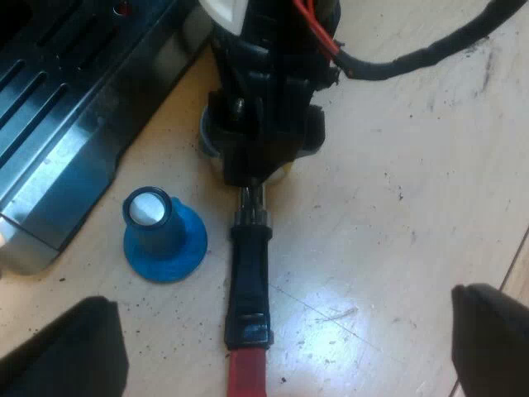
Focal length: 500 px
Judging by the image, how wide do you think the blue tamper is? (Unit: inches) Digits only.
1.9

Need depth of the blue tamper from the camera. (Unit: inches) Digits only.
10.4

